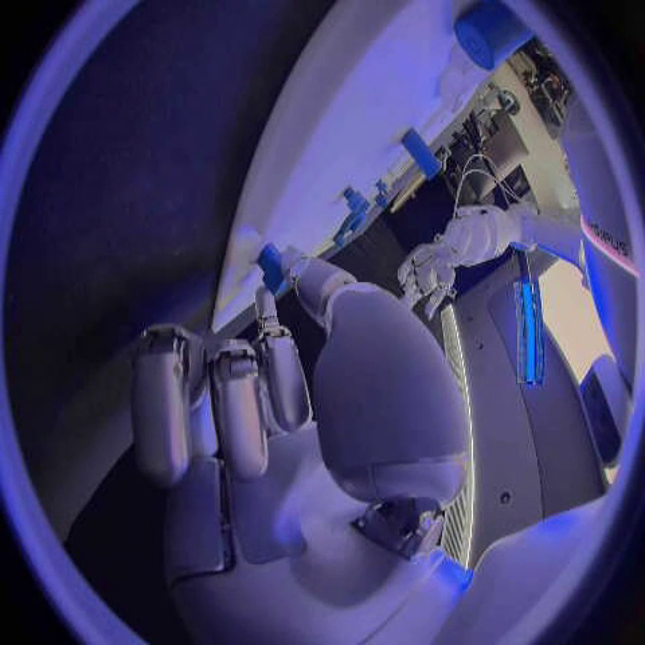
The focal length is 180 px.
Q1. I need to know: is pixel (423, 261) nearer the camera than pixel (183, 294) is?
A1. no

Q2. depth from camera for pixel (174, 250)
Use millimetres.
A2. I'd estimate 62 mm.

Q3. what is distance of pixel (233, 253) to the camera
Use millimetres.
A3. Somewhere near 88 mm.

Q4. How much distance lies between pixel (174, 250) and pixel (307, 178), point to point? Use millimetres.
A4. Around 62 mm.

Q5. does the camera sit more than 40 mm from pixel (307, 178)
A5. yes

